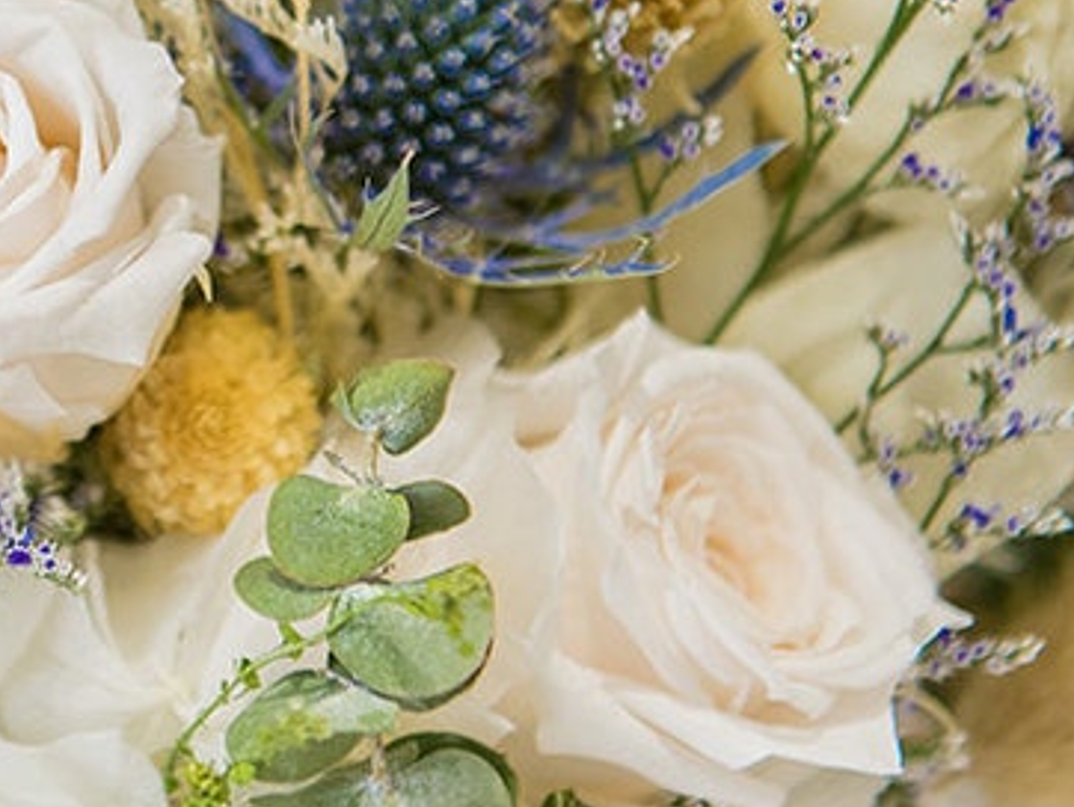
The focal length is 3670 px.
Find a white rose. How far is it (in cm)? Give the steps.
Location: (677, 577)
Edges: (493, 375), (873, 778)
Size in the image = sqrt((873 - 493)^2 + (778 - 375)^2) = 554 px
Physical size: about 5.4 cm
Depth = focal length * physical size / size in the image = 3670 * 5.4 / 554 = 35.8 cm
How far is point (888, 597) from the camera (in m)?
0.36
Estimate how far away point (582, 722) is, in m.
0.35
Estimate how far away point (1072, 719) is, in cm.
41.4
